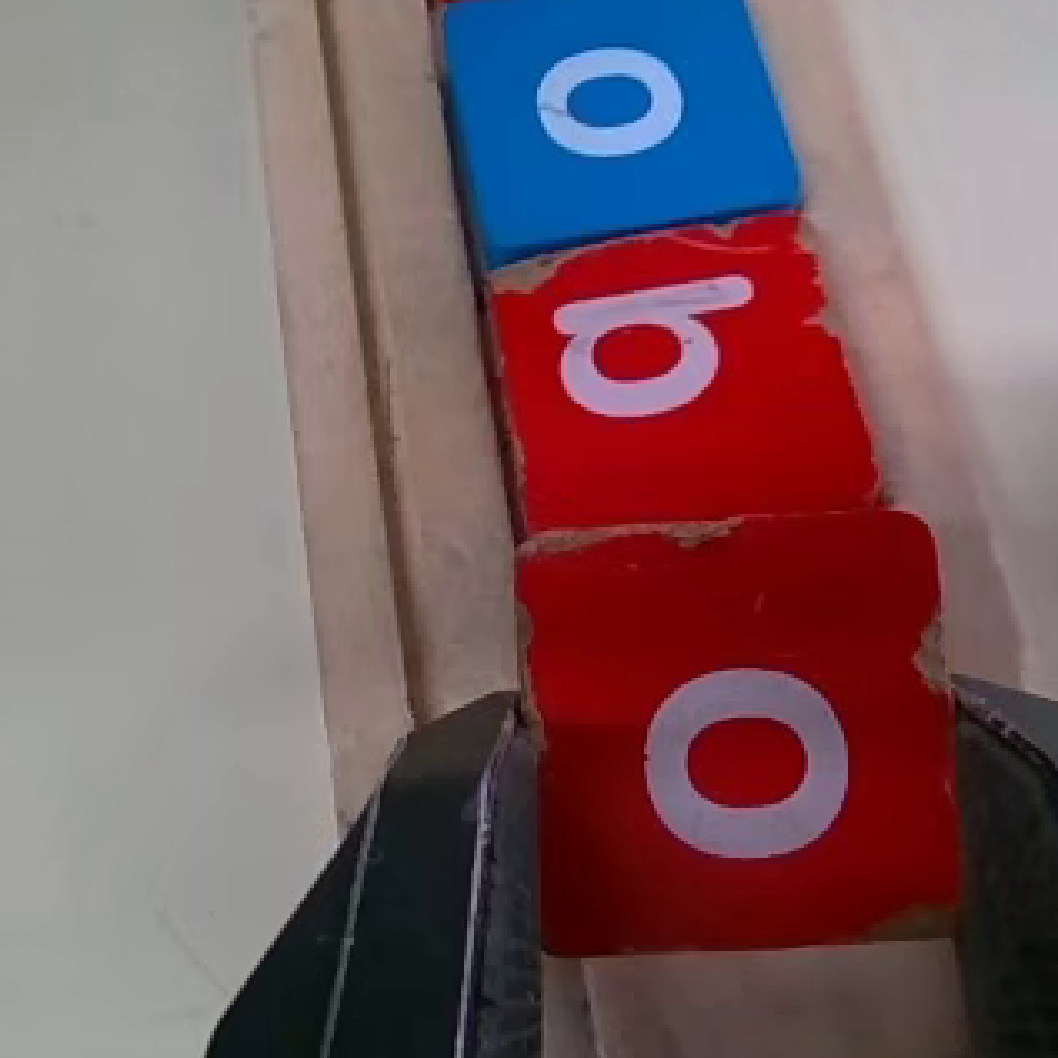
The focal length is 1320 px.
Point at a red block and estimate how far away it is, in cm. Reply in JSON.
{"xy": [742, 709], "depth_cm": 9.5}
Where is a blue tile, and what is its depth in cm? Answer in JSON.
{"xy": [615, 101], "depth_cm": 12.1}
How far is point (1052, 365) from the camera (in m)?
0.129
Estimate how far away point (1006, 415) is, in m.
0.127
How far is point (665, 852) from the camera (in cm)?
9.4
